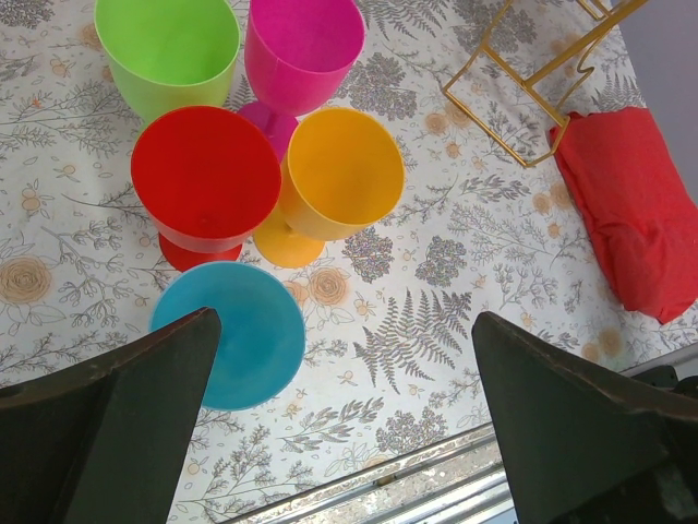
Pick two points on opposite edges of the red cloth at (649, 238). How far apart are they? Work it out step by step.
Real size ≈ 30.7 cm
Edges: (596, 113), (681, 313)
Apparent size = sqrt((681 - 596)^2 + (313 - 113)^2) = 217 px
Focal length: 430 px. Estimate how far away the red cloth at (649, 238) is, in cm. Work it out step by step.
Depth = focal length * real size / apparent size = 430 * 30.7 / 217 = 60.8 cm
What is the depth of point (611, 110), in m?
0.65
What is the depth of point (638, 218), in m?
0.58
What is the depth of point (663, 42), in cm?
68.5
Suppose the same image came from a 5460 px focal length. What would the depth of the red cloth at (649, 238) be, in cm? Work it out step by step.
Depth = focal length * real size / apparent size = 5460 * 30.7 / 217 = 772.5 cm
